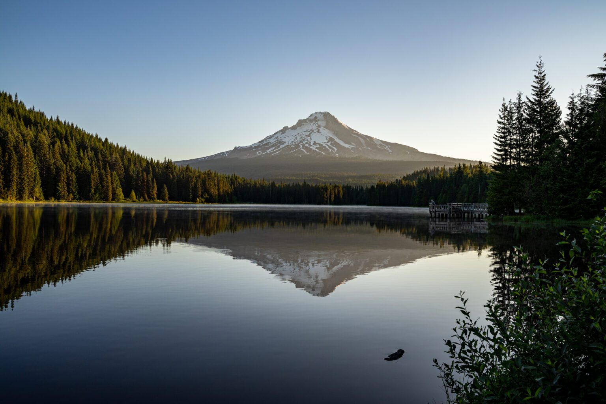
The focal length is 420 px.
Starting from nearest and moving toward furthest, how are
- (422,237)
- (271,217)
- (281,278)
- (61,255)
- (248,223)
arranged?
(281,278)
(61,255)
(422,237)
(248,223)
(271,217)

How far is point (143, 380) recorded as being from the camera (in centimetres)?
698

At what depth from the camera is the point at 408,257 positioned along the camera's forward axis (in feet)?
74.2

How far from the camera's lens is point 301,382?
706 centimetres

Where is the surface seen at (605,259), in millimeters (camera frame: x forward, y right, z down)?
(5461, 3957, 745)

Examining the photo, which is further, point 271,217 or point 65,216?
point 271,217

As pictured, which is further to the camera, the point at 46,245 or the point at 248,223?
the point at 248,223

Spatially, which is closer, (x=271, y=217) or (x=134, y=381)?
(x=134, y=381)

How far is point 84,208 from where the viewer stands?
77688mm

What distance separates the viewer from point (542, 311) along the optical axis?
20.1 ft

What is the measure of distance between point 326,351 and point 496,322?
12.7 feet

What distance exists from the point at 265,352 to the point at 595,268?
629 cm

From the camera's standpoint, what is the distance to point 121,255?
20812mm

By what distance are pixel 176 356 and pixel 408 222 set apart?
5182cm

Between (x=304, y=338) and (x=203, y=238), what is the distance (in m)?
22.4

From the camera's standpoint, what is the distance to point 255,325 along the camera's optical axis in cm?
1005

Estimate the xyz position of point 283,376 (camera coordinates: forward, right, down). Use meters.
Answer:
(7.25, -0.33, 3.03)

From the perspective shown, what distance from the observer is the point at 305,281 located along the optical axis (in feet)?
51.1

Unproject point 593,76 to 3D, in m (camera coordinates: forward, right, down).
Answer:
(41.34, 28.71, -12.43)

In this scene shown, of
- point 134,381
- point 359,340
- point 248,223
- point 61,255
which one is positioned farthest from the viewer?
point 248,223

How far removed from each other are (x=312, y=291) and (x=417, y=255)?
1130 cm

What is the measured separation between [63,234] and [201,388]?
25734mm

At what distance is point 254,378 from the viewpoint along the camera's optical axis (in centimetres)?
715
